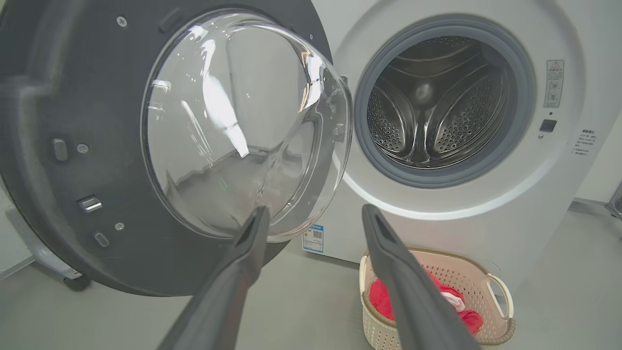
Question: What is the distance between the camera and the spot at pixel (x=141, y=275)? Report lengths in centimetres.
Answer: Roughly 23.5 centimetres.

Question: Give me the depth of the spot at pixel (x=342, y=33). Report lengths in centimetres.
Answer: Roughly 36.6 centimetres.

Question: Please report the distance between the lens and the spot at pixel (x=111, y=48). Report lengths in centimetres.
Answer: Roughly 16.2 centimetres.

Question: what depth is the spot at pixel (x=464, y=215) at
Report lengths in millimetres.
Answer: Roughly 492 millimetres.

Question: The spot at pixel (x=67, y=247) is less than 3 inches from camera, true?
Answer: Nope.

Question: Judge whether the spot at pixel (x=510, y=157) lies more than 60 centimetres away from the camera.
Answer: Nope.

